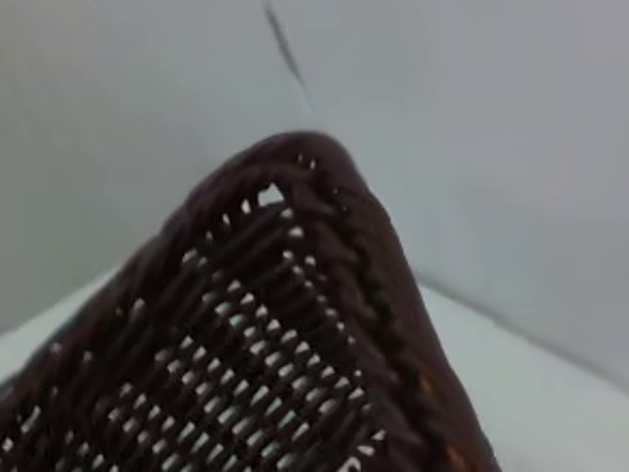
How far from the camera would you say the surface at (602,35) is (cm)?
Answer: 41.2 cm.
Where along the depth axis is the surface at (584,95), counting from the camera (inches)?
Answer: 17.2 in.
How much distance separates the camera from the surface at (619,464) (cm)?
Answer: 50.1 cm.
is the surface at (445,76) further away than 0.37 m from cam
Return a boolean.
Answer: True
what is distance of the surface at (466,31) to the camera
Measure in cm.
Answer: 46.6 cm.
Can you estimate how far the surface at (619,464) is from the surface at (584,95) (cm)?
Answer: 15.1 cm.
